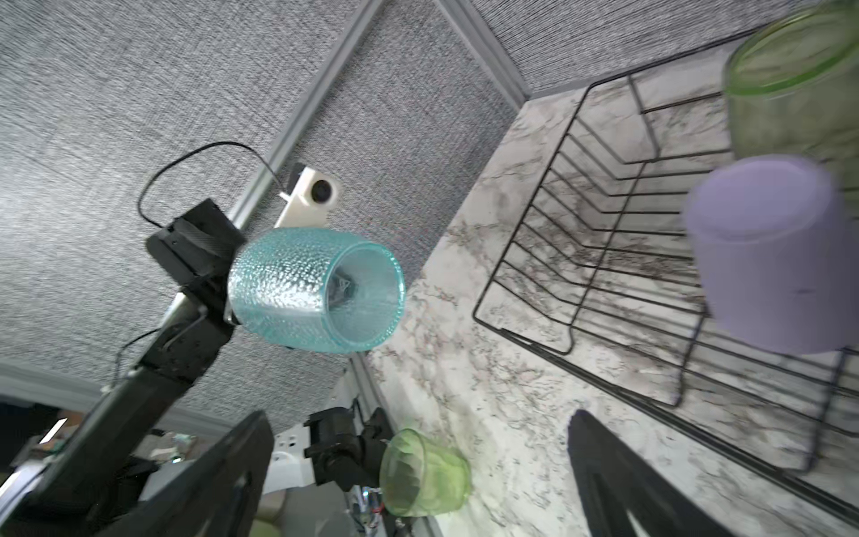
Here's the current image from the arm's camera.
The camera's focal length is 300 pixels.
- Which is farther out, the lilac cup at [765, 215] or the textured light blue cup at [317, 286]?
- The lilac cup
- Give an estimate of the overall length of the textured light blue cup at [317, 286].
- About 10.9cm
